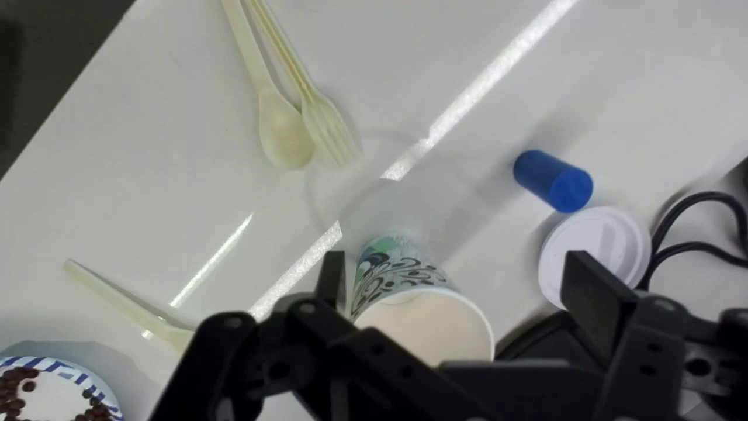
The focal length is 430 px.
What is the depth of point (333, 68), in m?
0.29
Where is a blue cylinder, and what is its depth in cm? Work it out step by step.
Pixel: (552, 180)
Opposite edges: (543, 200), (561, 160)
Size in the image = sqrt((561 - 543)^2 + (200 - 160)^2) = 44 px
Physical size ≈ 2.9 cm
Distance from the camera = focal length * physical size / size in the image = 430 * 2.9 / 44 = 28.3 cm
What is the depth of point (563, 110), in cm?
31.7
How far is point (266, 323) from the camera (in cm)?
11.9
